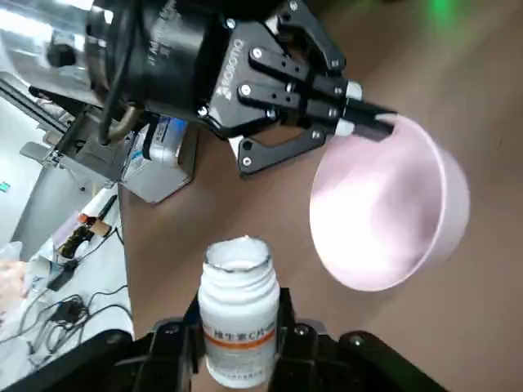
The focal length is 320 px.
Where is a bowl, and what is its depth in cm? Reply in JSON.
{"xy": [388, 216], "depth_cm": 23.5}
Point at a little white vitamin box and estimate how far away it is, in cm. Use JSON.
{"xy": [239, 314], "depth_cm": 11.8}
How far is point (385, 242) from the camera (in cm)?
22.8
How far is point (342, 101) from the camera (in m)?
0.199
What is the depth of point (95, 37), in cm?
17.7
